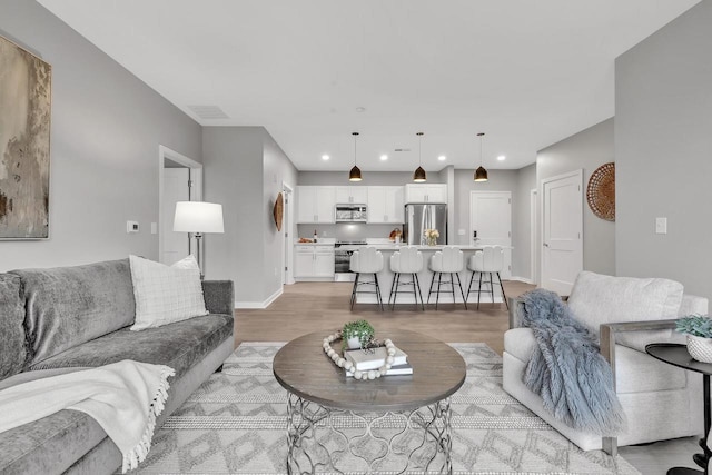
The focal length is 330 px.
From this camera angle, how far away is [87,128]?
8.66 feet

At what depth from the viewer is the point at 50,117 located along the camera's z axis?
2.26 metres

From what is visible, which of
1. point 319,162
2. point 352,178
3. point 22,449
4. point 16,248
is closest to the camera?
point 22,449

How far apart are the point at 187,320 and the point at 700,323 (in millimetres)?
2861

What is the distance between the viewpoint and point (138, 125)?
3.32 meters

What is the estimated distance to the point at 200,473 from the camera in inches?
59.8

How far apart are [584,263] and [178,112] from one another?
5.92 metres

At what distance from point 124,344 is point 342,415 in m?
1.30

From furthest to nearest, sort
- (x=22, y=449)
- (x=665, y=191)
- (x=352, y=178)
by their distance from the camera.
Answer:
(x=352, y=178) → (x=665, y=191) → (x=22, y=449)

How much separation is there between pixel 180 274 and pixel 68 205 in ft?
3.15

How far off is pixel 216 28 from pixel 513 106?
332cm

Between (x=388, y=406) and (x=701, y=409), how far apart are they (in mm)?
1822

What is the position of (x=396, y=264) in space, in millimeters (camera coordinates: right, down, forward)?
(577, 379, 4746)

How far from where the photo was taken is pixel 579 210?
5.05 metres

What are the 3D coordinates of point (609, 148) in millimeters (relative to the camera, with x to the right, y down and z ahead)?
(3420, -1203, 4516)

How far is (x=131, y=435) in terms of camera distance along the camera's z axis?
1.31m

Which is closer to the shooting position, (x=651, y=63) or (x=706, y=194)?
(x=706, y=194)

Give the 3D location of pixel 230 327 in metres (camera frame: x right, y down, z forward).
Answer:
(-0.99, 0.72, 2.66)

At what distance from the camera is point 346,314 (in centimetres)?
459

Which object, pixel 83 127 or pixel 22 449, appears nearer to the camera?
pixel 22 449

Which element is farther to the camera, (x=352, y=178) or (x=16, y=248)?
(x=352, y=178)

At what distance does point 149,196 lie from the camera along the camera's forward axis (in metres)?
3.51

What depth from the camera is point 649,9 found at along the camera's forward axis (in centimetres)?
235
